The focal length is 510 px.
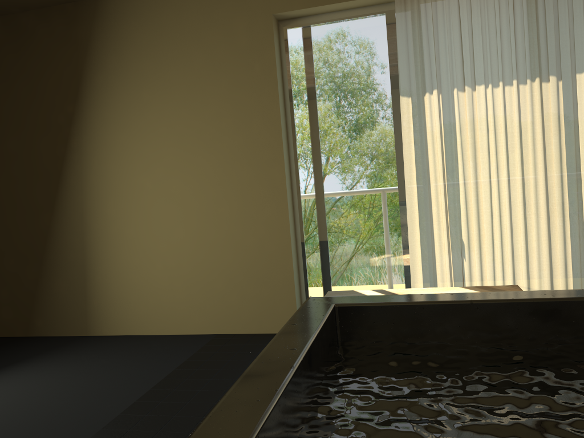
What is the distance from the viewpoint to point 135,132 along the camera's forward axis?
3.92m

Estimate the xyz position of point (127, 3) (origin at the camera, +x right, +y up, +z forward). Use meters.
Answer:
(-1.26, 1.59, 3.86)

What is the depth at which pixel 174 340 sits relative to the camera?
3.80 metres

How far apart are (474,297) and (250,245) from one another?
8.42 feet

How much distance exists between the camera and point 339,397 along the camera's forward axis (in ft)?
3.44

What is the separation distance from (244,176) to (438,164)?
1.38 m

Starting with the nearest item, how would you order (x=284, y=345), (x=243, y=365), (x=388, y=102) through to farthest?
(x=284, y=345) → (x=243, y=365) → (x=388, y=102)

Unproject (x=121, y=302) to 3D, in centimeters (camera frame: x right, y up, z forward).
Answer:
(-137, -73, 405)

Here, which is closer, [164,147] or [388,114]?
[388,114]

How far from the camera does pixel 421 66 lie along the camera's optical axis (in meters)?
3.35

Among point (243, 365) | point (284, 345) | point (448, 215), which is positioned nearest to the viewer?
point (284, 345)

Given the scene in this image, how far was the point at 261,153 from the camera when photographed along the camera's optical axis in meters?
3.69

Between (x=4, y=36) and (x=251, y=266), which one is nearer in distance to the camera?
(x=251, y=266)

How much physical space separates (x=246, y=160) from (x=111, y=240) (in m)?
1.29

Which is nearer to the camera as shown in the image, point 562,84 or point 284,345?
point 284,345

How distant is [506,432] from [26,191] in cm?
423

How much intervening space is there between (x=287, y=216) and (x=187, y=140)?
3.15ft

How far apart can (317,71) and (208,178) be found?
114 centimetres

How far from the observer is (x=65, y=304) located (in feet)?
13.7

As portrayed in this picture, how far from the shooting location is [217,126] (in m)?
3.76

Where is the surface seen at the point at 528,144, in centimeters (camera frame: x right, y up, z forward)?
(151, 43, 323)

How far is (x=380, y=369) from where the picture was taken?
1.18 m

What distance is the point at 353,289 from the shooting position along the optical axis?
3.78 meters
